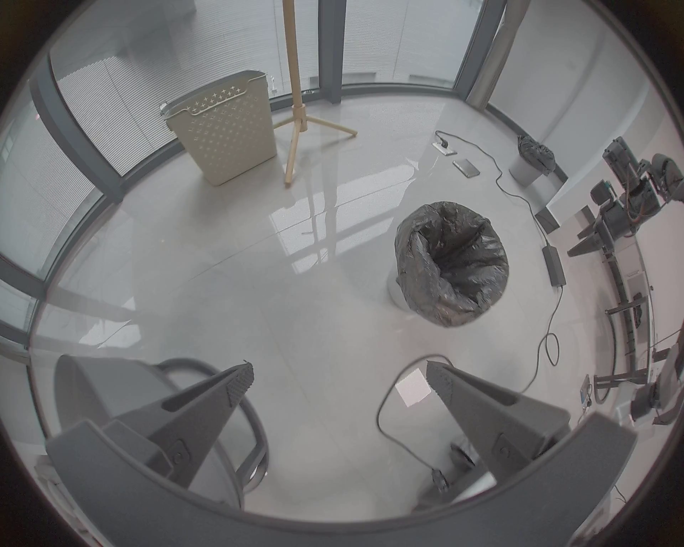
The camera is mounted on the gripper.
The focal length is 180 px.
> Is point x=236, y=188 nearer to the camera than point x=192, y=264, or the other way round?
point x=192, y=264
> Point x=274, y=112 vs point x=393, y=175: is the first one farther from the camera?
yep
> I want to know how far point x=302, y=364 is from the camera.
0.460m
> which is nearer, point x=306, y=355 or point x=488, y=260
point x=488, y=260
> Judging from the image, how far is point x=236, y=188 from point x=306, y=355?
0.674m
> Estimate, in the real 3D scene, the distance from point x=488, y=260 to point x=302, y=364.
0.517m
